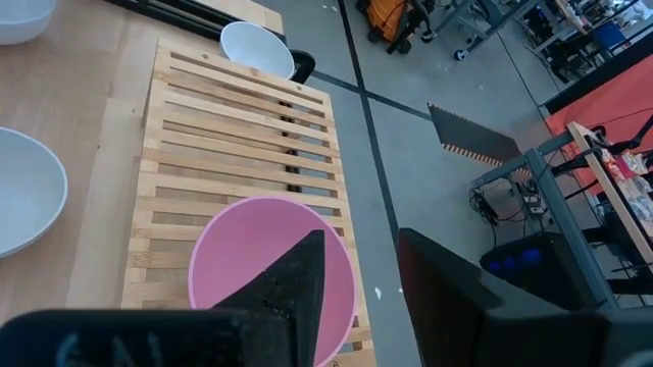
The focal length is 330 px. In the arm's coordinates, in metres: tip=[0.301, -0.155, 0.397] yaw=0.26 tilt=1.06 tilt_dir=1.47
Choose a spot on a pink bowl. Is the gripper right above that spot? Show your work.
Pink bowl: at (259, 227)
Going straight down, the gripper lands at: (157, 360)
Error right in the image ~ 0.030 m
Error up in the image ~ 0.092 m
Image right, in the arm's axes = (cos(yaw), sin(yaw)) = (cos(0.26), sin(0.26)) = (0.966, 0.257)
Image up, in the arm's axes = (-sin(yaw), cos(yaw)) = (-0.257, 0.966)
Move = error right * image right + error up * image up = 0.030 * (0.966, 0.257) + 0.092 * (-0.257, 0.966) = (0.005, 0.097) m
Goal = tip + move = (0.301, -0.155) + (0.005, 0.097) = (0.306, -0.058) m
Length of the move = sqrt(0.005**2 + 0.097**2) = 0.097 m
Lined up (within 0.02 m)? 0.097 >= 0.02, so no
